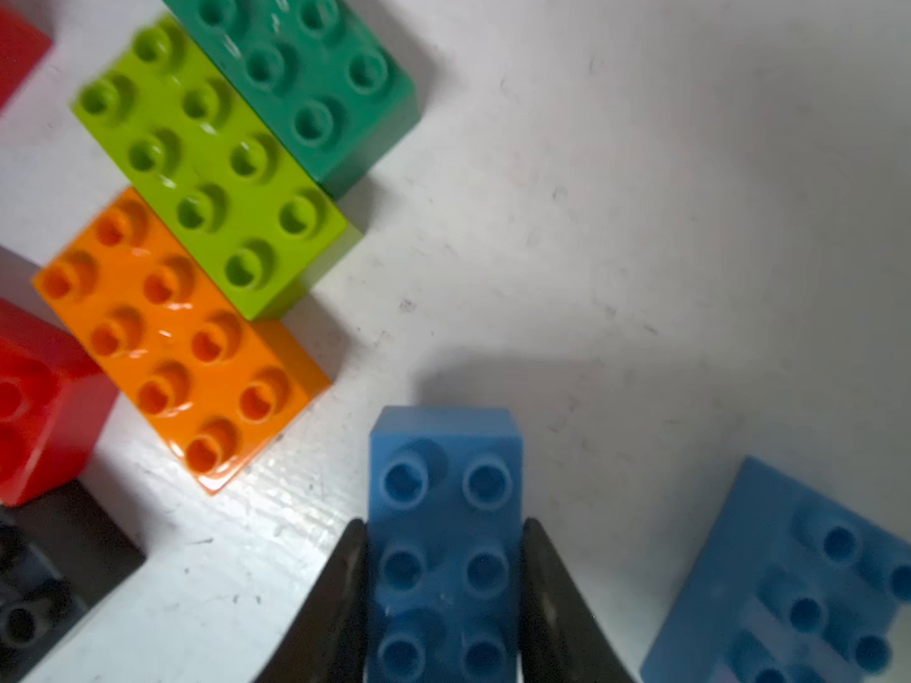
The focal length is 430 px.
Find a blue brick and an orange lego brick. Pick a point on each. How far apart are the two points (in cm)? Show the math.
Blue brick: pixel (445, 497), depth ≈ 8.5 cm
Orange lego brick: pixel (221, 377), depth ≈ 9.8 cm
Offset across the image ≈ 5.5 cm
Depth offset = 9.8 − 8.5 = 1.3 cm
Straight-line distance = √(offset across the image² + depth offset²) = √(5.5² + 1.3²) = 5.7 cm
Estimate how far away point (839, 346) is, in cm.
11.7
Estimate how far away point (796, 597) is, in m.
0.095
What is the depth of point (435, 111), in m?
0.118
